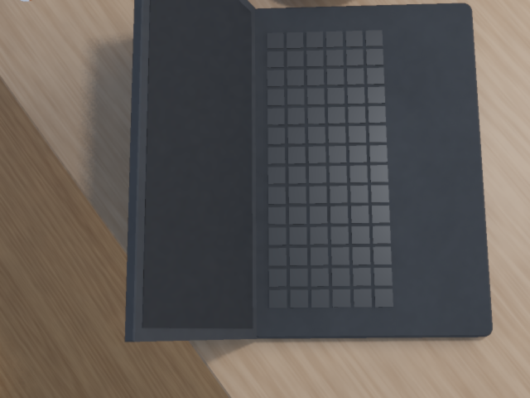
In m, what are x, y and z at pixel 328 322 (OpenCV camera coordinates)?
(0.057, 0.111, 0.642)

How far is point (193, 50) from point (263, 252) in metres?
0.20

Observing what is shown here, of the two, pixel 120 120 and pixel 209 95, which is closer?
pixel 209 95

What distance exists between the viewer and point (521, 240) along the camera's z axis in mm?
659

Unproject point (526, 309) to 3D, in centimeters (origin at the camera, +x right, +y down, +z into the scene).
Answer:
(23.6, 10.0, 64.8)

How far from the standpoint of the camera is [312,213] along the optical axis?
66.0cm

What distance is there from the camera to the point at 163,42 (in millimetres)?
532

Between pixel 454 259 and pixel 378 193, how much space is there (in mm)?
91

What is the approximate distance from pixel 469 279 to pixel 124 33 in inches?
16.05

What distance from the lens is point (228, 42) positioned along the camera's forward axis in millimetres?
638

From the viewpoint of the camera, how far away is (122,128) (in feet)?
2.29

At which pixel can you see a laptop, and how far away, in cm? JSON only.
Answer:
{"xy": [305, 173], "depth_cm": 66.7}

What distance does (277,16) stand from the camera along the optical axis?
69.8 centimetres

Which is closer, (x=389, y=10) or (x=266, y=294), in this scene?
(x=266, y=294)

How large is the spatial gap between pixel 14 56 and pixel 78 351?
3.028ft

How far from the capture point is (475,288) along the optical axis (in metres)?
0.64

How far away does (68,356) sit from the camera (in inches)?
59.11
